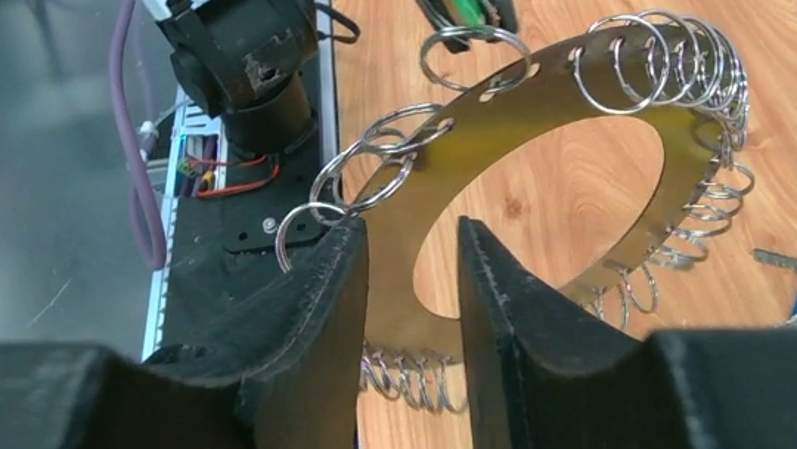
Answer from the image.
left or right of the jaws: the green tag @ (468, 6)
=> Right
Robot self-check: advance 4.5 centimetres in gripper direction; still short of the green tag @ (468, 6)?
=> No
